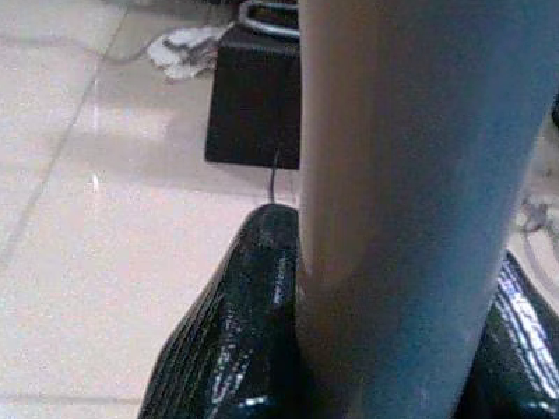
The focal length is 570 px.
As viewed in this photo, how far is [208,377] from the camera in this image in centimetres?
5.7

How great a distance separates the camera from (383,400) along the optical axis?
0.195 feet

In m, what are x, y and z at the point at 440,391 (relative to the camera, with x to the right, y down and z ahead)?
(0.017, 0.019, 0.059)

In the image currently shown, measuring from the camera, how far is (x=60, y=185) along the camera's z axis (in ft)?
3.68

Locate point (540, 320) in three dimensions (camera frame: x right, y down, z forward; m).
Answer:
(0.029, 0.012, 0.062)

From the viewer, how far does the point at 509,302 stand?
0.208 feet

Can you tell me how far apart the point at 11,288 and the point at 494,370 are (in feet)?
3.16

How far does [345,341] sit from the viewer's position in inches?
2.26

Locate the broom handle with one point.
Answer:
(432, 125)

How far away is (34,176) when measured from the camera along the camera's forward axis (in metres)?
1.13

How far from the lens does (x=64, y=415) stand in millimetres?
767

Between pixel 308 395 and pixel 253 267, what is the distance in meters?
0.02

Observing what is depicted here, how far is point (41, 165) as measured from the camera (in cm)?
115.9

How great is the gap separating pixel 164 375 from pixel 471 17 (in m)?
0.05
